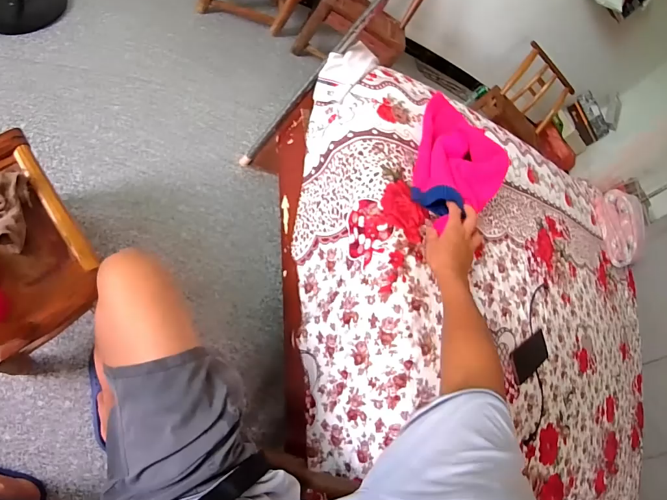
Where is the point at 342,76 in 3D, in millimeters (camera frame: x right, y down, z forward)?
(31, -367, 801)

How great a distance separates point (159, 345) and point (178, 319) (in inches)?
1.75

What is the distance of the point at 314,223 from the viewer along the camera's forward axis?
0.818 meters

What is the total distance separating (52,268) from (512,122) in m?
1.985

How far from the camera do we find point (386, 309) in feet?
2.085

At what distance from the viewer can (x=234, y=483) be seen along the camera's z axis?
42.5cm

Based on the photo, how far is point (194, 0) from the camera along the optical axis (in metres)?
1.337

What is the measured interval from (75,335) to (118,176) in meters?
0.441

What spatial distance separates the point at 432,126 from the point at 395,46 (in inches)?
30.76

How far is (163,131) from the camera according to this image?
105.2cm

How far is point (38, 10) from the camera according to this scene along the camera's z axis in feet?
3.003

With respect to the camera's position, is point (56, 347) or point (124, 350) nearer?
point (124, 350)

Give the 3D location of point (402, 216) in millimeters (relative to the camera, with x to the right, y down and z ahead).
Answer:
(125, -59, 707)

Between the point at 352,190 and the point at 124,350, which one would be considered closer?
the point at 124,350

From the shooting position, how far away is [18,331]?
1.424ft

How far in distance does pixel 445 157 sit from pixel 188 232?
662mm

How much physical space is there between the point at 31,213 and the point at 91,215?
0.346 m

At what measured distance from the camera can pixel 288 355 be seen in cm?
83.5

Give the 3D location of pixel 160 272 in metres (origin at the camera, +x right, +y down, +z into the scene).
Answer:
(-0.231, 0.032, 0.503)

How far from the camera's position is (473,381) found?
0.422 meters
